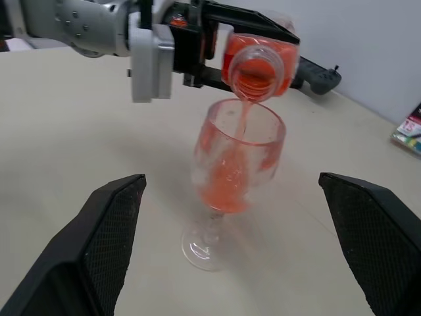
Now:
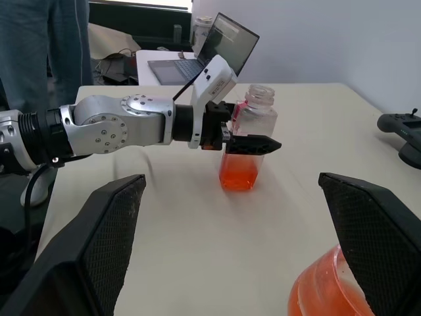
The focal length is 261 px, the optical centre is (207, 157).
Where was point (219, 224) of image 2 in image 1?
[133, 162]
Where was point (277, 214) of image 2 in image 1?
[185, 142]
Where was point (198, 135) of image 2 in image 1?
moved
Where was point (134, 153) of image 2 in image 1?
[25, 120]
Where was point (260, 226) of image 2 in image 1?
[171, 155]
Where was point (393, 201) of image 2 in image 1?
on the gripper
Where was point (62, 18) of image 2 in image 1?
out of view
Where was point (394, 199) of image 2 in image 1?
on the gripper
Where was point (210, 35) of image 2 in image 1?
out of view
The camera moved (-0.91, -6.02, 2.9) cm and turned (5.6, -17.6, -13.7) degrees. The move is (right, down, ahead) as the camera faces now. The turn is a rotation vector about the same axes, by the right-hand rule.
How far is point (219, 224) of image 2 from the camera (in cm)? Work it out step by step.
In image 1: (133, 162)
Lens distortion: small
With the camera's turn undone = (133, 162) rotated by (-5.6, 17.6, 13.7) degrees = (212, 179)
Parallax in y = 179 - 224 = -45 px
Pixels from centre = 179 - 157 = 22 px
Depth = (focal length × move down - pixels from centre × move ahead) / parallax = (261 × (-6.02) - 22 × 2.9) / (-45) = (-1571.22 - 63.8) / (-45) = -1635.02 / (-45) = 36.3 cm
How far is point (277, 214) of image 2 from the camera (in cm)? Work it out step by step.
In image 1: (185, 142)
Lens distortion: small
With the camera's turn undone = (185, 142) rotated by (-5.6, 17.6, 13.7) degrees = (267, 172)
Parallax in y = 172 - 214 = -42 px
Pixels from centre = 172 - 157 = 15 px
Depth = (focal length × move down - pixels from centre × move ahead) / parallax = (261 × (-6.02) - 15 × 2.9) / (-42) = (-1571.22 - 43.5) / (-42) = -1614.72 / (-42) = 38.4 cm
